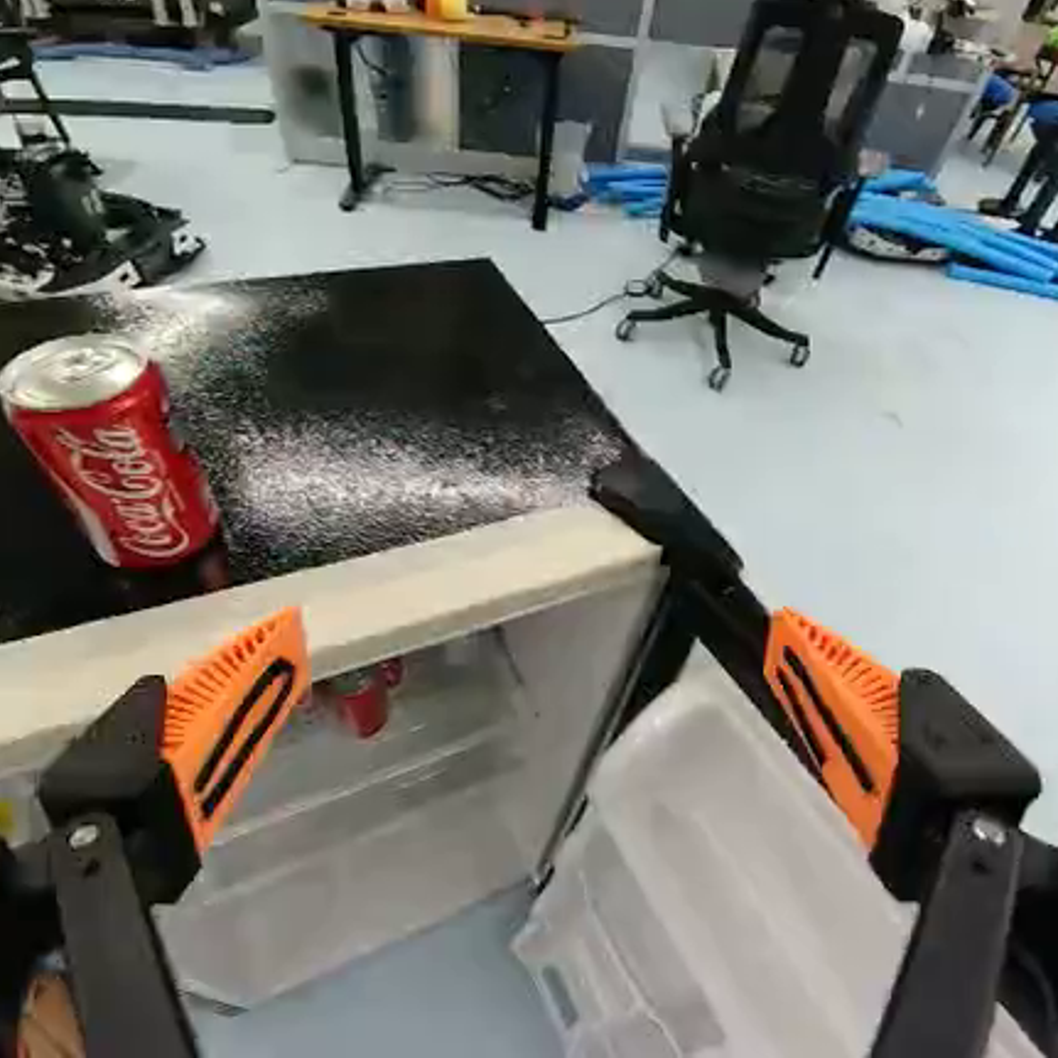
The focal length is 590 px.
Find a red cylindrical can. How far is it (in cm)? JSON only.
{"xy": [84, 396], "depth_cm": 23.3}
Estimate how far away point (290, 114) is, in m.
2.84
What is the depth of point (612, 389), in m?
1.87
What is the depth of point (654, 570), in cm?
34.5
